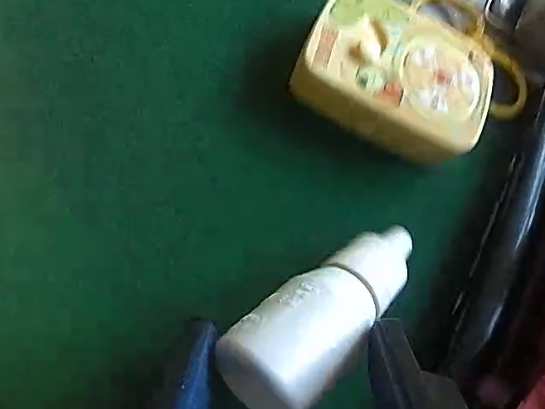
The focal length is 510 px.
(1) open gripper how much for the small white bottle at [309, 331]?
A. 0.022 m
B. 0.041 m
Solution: A.
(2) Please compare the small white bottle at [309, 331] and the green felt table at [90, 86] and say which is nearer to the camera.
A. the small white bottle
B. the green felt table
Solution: A.
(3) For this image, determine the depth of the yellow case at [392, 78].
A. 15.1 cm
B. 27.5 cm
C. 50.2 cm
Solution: A.
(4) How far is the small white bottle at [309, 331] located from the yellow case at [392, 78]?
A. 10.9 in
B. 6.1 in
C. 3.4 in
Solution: C.
